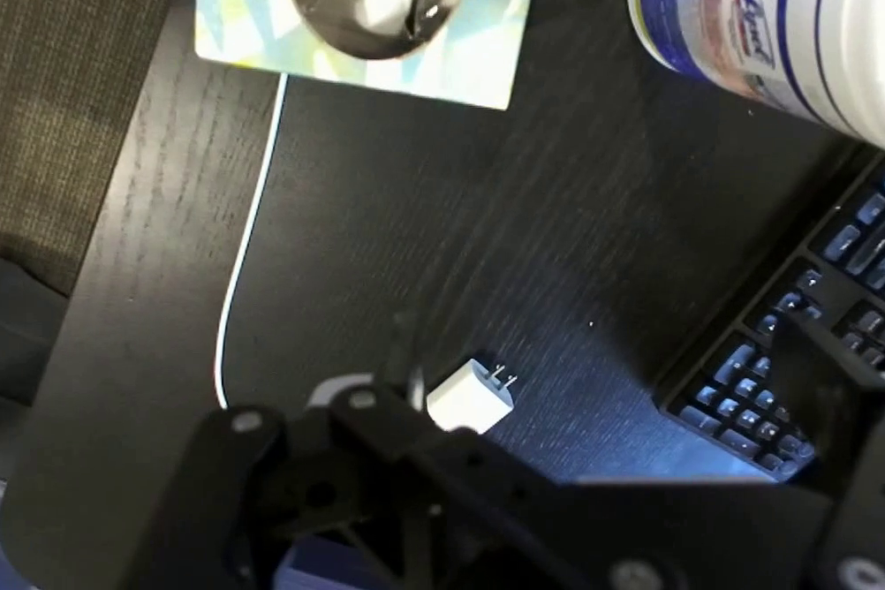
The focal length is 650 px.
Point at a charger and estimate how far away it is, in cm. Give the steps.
Location: (469, 401)
Edges: (453, 373), (496, 423)
Size in pixels = √((496 - 453)² + (423 - 373)²) = 66 px
True size ≈ 4.6 cm
Depth = focal length × true size / size in pixels = 650 × 4.6 / 66 = 45.3 cm
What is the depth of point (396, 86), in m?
0.24
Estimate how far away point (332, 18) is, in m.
0.23
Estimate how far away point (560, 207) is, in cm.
41.4
